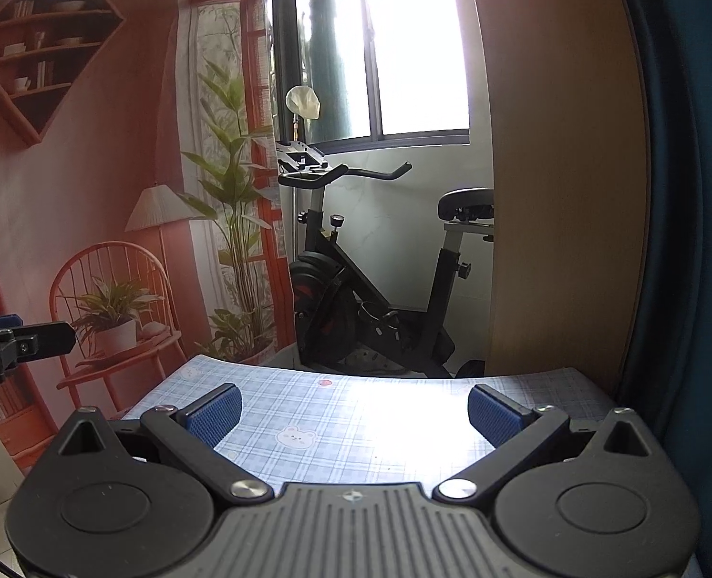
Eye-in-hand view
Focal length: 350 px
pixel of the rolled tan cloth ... not found
blue-checked cloth-covered desk position in the image ... column 356, row 414
